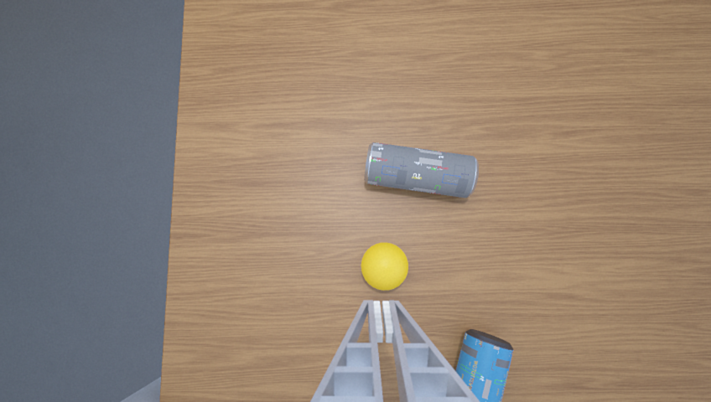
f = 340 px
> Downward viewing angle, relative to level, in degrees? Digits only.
81
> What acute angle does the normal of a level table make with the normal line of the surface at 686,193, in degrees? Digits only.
0
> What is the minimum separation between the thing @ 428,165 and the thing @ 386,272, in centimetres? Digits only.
7.0
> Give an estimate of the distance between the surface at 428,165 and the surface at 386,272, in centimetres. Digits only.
13.4
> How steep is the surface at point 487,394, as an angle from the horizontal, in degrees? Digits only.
3
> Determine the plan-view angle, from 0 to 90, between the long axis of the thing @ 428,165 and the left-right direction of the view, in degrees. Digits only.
9
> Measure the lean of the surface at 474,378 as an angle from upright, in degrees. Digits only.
58
